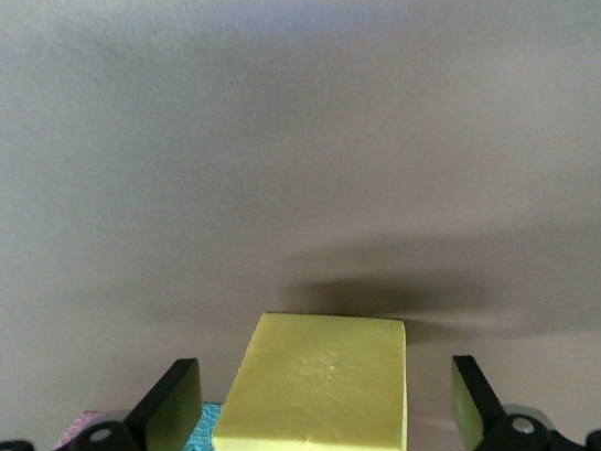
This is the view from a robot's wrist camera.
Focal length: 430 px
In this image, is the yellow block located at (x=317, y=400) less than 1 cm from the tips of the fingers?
no
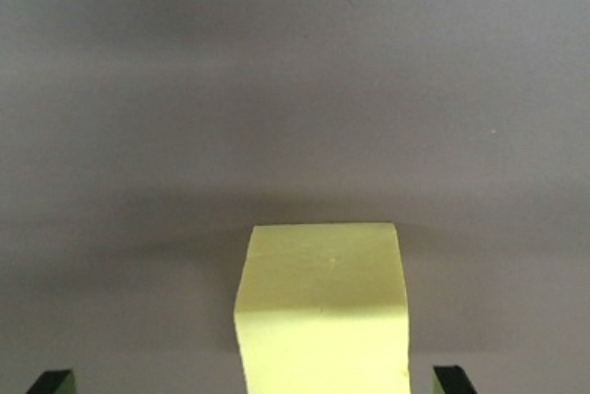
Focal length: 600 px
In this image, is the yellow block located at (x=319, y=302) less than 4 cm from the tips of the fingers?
no
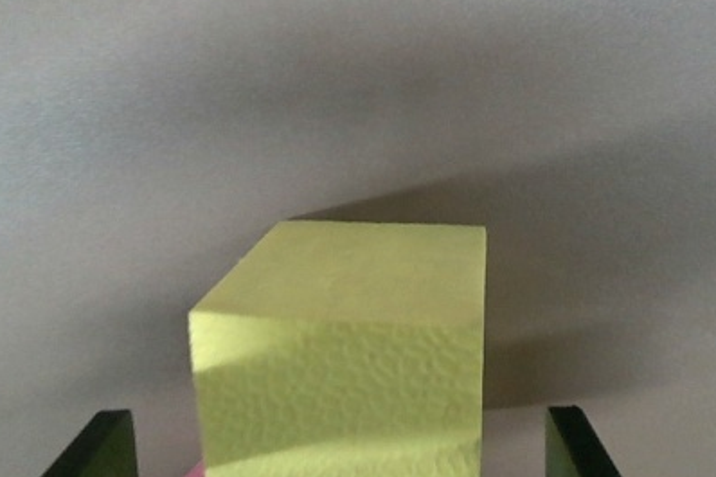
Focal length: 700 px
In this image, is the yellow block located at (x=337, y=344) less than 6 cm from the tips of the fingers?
yes
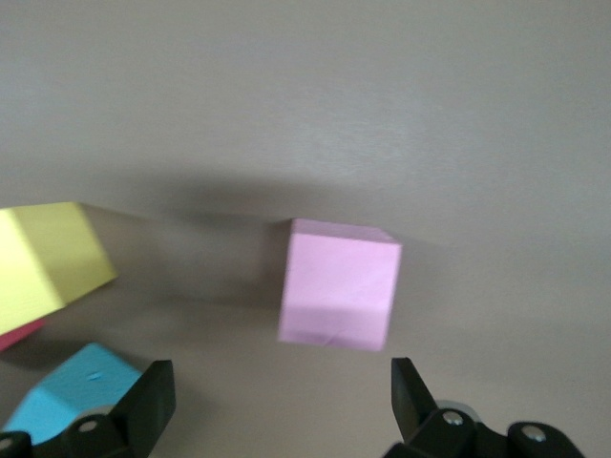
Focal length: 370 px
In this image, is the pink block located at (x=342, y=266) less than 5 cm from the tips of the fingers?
no
